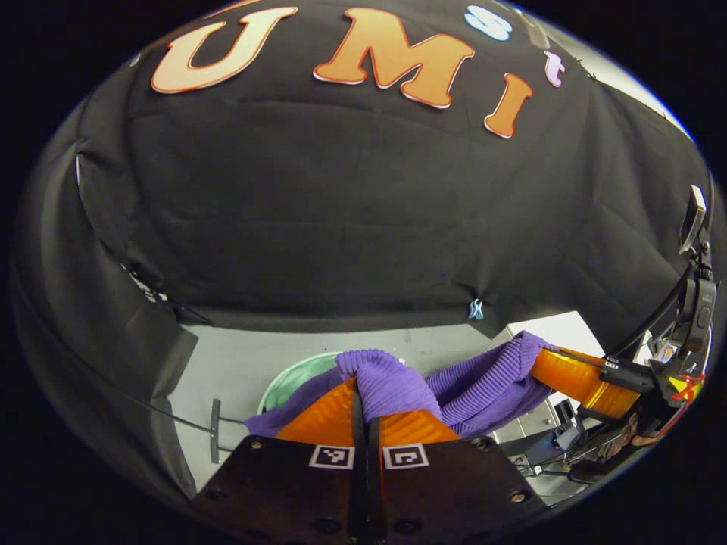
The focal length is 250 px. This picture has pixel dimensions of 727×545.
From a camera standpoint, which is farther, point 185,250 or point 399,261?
point 399,261

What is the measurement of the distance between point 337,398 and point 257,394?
933mm

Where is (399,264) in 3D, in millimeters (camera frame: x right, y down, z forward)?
(137, -34, 911)

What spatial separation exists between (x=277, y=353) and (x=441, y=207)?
0.942 metres

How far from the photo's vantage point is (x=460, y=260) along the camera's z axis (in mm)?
993

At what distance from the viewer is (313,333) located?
3.623 feet

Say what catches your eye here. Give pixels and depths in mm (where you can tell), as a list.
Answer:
- laundry hamper (290, 379): 533 mm
- grey floor (234, 363): 870 mm
- purple ribbed garment (445, 382)

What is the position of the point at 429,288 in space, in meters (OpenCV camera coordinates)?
(0.301, 0.081, 1.082)

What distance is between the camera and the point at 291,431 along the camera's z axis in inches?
3.12

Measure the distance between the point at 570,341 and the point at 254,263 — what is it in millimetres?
1153

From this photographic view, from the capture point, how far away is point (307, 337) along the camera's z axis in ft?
3.519

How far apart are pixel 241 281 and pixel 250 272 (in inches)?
2.55

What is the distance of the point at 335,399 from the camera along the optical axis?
0.111 meters

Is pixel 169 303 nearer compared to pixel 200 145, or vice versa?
pixel 200 145

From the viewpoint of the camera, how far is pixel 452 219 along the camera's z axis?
0.807m

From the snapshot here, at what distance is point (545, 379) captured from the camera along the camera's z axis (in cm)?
15.3

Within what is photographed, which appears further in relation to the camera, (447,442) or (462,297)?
(462,297)

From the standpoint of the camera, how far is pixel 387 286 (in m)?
0.989
